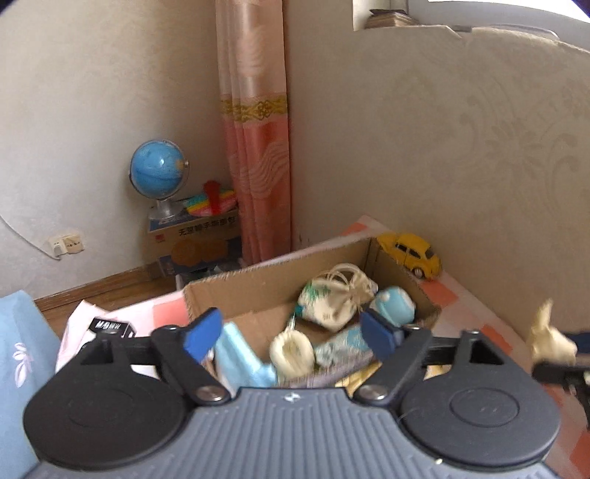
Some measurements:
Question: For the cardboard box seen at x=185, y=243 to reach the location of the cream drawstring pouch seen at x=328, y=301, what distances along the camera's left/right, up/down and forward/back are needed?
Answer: 0.417 m right, 0.075 m down, 0.615 m back.

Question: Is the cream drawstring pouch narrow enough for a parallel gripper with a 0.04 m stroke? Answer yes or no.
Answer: No.

